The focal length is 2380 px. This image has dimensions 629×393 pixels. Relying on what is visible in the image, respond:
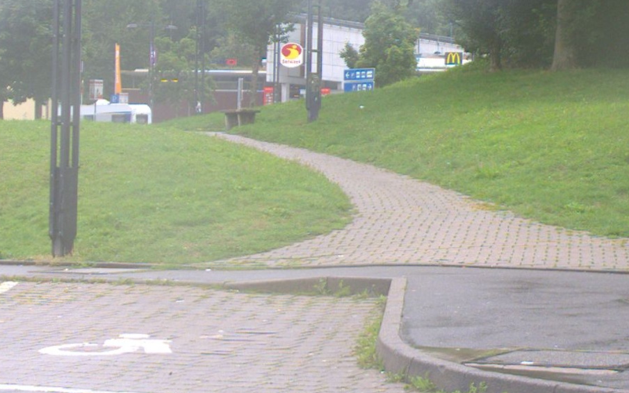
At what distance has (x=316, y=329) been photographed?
55.0 feet

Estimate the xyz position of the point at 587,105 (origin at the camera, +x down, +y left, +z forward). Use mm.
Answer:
(-1419, -4293, 37496)

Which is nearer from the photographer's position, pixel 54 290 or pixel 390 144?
pixel 54 290

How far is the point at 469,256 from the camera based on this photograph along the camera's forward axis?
21.5 metres

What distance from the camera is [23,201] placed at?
26.9 m

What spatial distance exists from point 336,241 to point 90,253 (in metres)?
2.42

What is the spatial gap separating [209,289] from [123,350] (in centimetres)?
393

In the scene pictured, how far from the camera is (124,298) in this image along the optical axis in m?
19.3

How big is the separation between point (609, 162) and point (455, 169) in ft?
13.0

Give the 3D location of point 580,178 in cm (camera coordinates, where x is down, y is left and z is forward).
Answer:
(-21, -318, 2856)

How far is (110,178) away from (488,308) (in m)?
11.4

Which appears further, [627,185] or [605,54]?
[605,54]

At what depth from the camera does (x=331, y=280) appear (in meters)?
19.3

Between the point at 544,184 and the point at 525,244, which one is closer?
the point at 525,244

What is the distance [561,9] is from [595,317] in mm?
34877

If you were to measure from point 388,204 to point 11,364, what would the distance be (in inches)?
484

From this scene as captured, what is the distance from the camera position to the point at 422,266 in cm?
2070

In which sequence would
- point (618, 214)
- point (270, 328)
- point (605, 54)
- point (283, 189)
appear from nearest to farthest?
1. point (270, 328)
2. point (618, 214)
3. point (283, 189)
4. point (605, 54)

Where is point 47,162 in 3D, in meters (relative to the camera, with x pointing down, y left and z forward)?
(-0.40, 3.18, 28.35)

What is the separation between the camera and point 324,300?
18.9 meters

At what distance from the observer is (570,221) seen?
24.7 m

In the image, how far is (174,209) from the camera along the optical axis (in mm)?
25553

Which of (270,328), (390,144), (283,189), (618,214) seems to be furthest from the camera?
(390,144)
